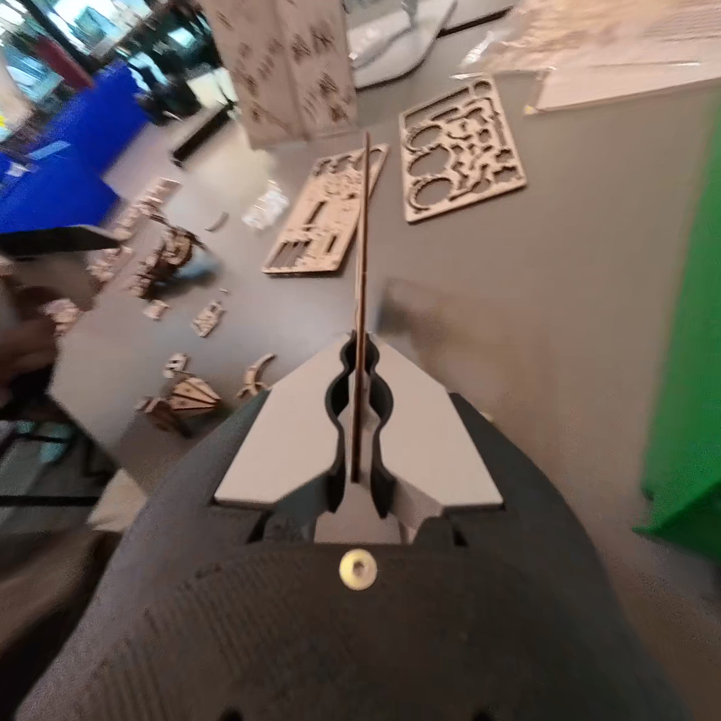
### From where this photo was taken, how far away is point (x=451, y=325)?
20.1 cm

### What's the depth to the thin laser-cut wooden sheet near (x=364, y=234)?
13.2 cm

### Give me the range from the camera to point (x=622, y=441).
14.1 cm

